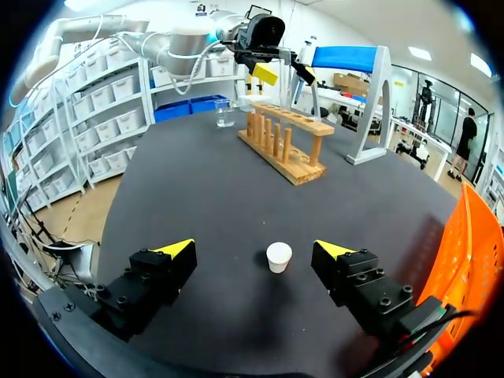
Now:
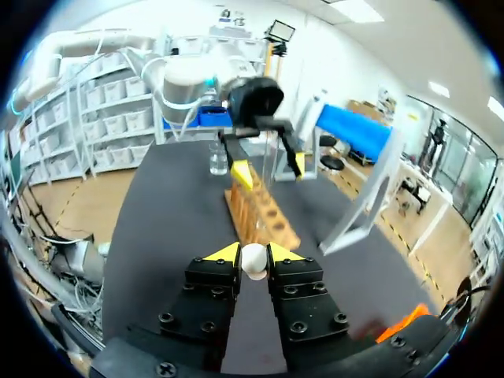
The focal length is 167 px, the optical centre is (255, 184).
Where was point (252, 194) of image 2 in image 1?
[271, 111]
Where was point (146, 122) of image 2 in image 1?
[138, 121]
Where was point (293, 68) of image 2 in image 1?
hidden
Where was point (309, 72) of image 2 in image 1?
hidden
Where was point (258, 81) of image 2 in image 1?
[264, 16]
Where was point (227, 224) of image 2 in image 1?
[248, 152]
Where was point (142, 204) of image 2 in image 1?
[151, 158]
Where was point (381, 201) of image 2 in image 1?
[388, 111]
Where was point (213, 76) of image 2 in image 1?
[216, 30]
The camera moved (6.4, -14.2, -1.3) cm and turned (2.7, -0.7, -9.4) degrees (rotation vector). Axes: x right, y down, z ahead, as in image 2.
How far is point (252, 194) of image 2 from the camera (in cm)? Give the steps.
Same point in image 1: (271, 111)
Lens distortion: too large to triangulate
Estimated depth ≈ 32.2 cm
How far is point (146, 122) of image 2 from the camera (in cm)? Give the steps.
Same point in image 1: (138, 121)
Lens distortion: too large to triangulate
Estimated depth ≈ 155.2 cm
